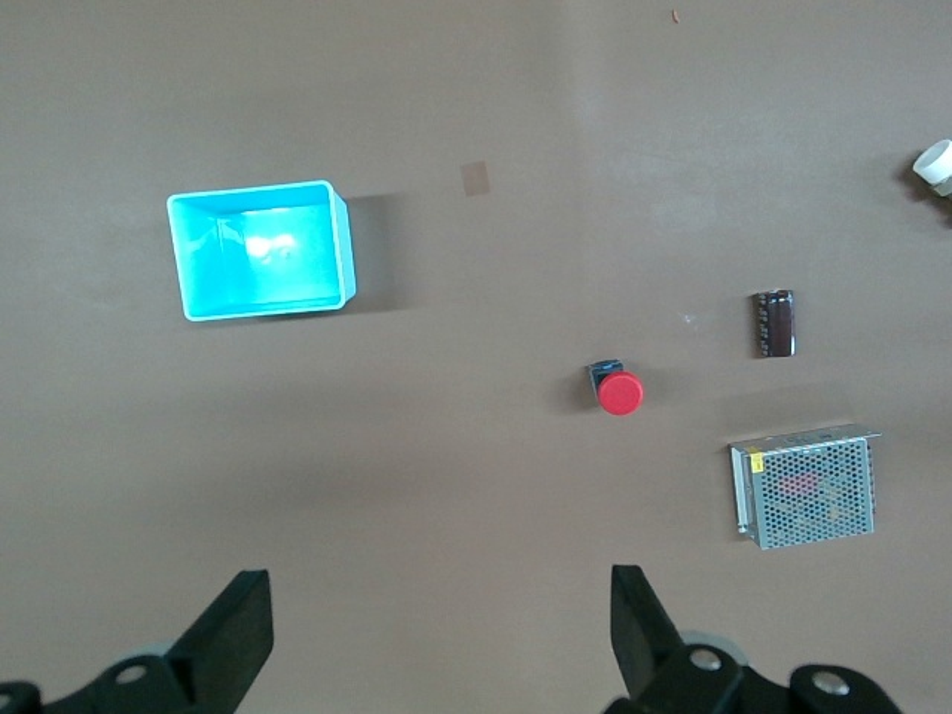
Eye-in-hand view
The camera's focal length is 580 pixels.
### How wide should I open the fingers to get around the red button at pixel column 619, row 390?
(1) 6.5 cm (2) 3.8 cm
2

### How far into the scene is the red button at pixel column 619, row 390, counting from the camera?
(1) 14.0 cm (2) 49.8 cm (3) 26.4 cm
2

